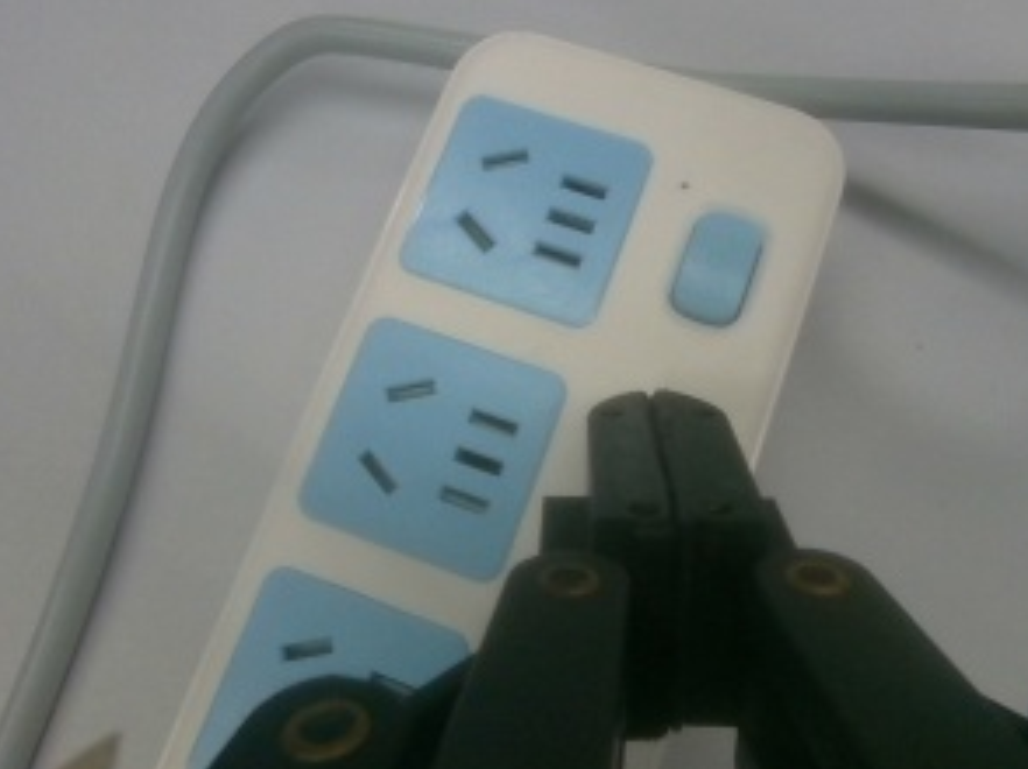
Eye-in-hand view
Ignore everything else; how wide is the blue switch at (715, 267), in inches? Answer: 0.5
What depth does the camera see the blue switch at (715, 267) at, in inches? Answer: 4.8
